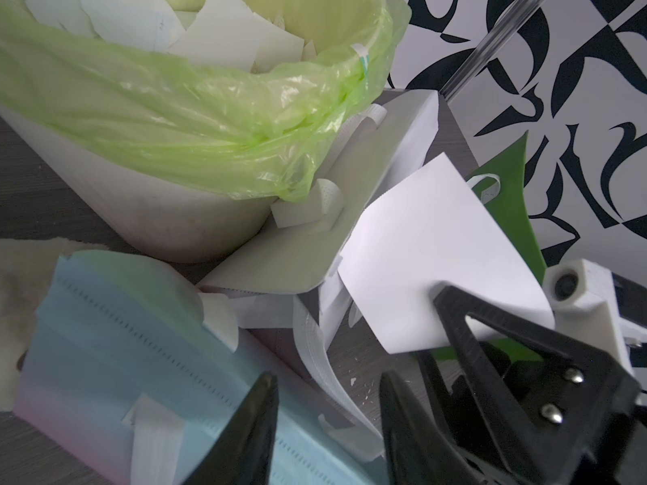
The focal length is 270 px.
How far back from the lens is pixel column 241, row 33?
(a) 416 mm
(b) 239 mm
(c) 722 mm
(b)
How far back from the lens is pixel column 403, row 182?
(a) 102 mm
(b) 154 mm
(b)
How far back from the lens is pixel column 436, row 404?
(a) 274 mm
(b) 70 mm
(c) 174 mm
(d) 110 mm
(c)
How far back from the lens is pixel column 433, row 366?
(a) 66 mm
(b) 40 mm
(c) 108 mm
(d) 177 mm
(d)
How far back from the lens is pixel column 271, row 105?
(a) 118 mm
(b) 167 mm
(a)
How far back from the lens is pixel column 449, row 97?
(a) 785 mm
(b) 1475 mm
(a)
